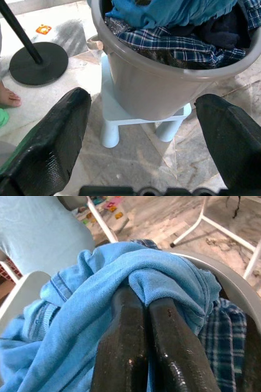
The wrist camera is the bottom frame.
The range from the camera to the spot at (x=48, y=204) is 24.1 in.
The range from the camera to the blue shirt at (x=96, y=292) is 4.1 in.
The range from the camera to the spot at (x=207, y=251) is 40.2 in.
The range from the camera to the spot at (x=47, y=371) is 4.4 in.
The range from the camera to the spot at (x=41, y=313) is 6.4 in.
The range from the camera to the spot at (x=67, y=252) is 25.6 in.
